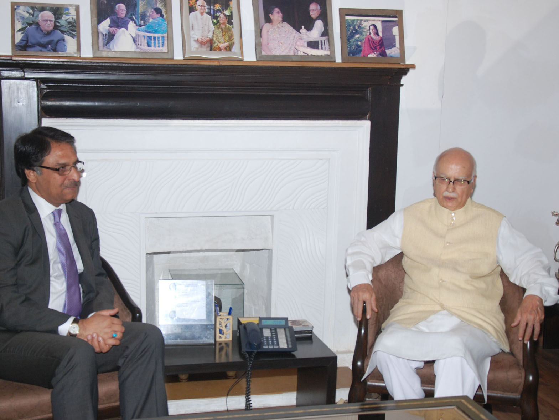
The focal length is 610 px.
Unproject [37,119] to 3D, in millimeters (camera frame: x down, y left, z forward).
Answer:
(-422, 1130, 2831)

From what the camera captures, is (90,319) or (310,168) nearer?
(90,319)

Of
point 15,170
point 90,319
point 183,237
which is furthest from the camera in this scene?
point 183,237

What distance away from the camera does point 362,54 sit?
3.27m

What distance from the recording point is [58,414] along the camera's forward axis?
2.09 meters

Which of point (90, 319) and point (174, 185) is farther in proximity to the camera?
point (174, 185)

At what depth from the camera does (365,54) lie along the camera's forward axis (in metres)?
3.28

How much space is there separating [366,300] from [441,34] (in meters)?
1.65

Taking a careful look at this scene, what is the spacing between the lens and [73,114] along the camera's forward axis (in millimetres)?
2909

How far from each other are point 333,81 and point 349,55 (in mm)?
183

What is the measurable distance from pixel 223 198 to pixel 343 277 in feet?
2.65

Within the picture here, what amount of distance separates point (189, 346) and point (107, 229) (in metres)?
0.80

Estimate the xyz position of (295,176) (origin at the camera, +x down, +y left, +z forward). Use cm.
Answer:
(-18, -9, 331)

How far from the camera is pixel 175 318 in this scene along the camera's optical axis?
2678 millimetres

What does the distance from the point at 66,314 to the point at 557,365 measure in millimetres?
2787

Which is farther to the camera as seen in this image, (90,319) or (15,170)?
(15,170)

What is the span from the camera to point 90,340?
2271 millimetres

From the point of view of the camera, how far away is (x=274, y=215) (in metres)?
3.33

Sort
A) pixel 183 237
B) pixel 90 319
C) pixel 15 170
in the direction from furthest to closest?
pixel 183 237, pixel 15 170, pixel 90 319

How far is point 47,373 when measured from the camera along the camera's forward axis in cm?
215

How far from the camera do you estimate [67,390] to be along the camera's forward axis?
6.87ft

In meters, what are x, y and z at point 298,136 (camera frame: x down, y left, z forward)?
(-0.39, -0.10, 3.27)

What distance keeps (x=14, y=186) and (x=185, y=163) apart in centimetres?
83
